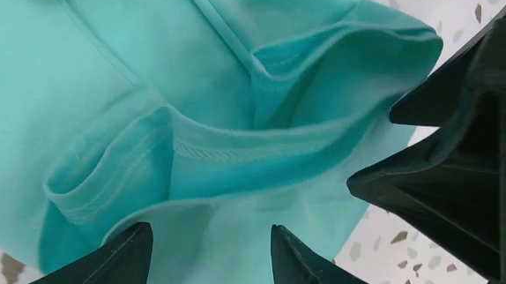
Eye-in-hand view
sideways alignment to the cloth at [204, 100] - Left: 5 mm
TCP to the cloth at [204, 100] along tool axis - 72 mm
